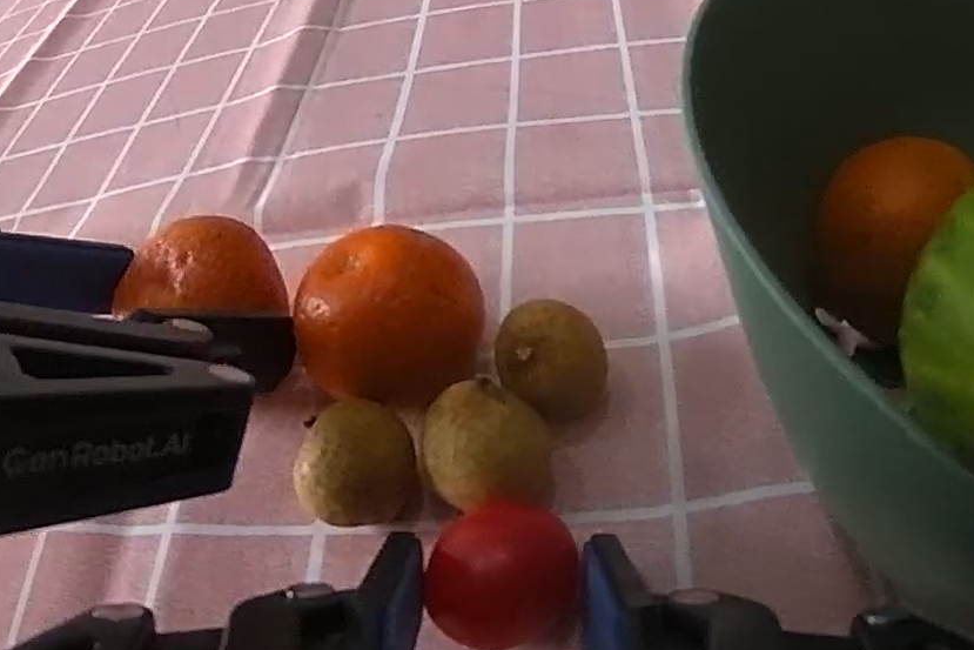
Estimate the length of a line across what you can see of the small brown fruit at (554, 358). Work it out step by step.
Actual span ~ 2.6 cm
Edges: (505, 319), (603, 397)
Span in the image = sqrt((603 - 505)**2 + (397 - 319)**2) = 125 px
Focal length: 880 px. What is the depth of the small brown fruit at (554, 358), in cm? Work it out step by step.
Depth = focal length * actual span / span in the image = 880 * 2.6 / 125 = 18.3 cm
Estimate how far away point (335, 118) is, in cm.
29.0
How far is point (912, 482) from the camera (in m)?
0.09
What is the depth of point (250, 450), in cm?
20.1
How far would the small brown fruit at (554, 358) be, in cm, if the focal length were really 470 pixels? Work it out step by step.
Depth = focal length * actual span / span in the image = 470 * 2.6 / 125 = 9.8 cm
